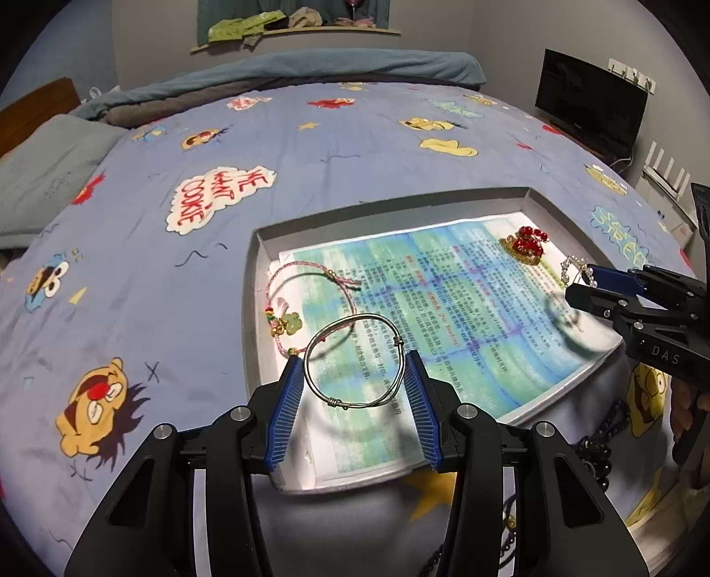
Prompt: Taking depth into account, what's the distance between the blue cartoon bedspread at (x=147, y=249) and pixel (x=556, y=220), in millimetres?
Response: 446mm.

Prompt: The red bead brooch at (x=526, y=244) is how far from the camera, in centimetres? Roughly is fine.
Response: 22cm.

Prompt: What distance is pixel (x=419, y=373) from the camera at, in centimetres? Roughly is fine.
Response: 10cm.

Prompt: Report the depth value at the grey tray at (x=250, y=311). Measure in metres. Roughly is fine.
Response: 0.16m.

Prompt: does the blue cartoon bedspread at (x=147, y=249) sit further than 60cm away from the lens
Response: No.

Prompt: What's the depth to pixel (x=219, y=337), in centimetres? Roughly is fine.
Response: 18cm.

